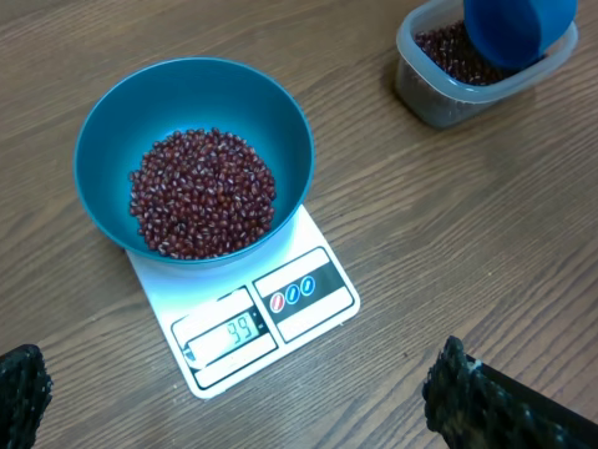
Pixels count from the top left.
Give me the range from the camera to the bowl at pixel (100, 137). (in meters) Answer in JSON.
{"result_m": 0.307}

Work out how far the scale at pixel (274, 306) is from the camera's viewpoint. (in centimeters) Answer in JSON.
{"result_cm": 32.8}

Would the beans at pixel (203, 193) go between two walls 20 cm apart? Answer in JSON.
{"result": true}

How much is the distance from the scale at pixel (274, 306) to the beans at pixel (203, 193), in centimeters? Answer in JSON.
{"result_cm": 10.7}

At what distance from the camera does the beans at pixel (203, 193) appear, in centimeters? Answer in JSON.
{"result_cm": 32.7}

